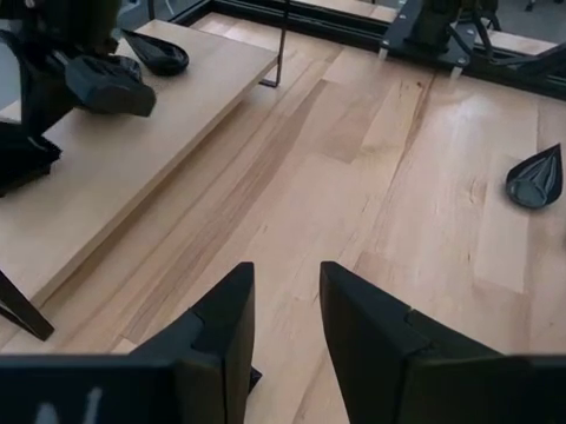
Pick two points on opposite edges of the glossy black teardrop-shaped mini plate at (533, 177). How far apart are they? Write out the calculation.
Real span ≈ 5.2 cm
Edges: (528, 159), (550, 203)
Span in the image = √((550 - 528)² + (203 - 159)²) = 49 px
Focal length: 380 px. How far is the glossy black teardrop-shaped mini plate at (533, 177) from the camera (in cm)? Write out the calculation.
Depth = focal length · real span / span in the image = 380 · 5.2 / 49 = 40.3 cm
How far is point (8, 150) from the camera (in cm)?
30.7
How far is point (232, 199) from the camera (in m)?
0.38
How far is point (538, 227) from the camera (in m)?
0.37
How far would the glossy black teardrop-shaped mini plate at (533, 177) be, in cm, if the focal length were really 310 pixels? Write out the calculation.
Depth = focal length · real span / span in the image = 310 · 5.2 / 49 = 32.9 cm
